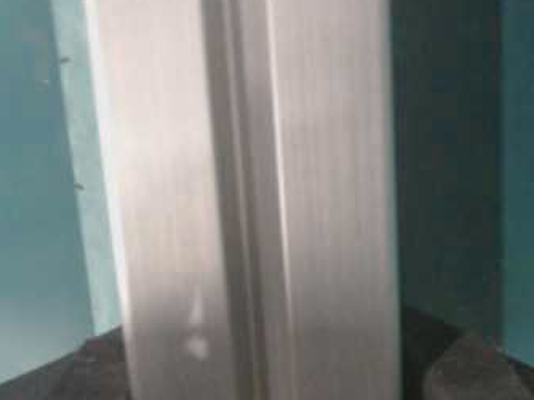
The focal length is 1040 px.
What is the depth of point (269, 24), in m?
0.103
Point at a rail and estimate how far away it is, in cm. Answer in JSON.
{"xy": [237, 154], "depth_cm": 10.7}
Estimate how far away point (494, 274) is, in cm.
16.9
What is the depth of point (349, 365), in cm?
11.3
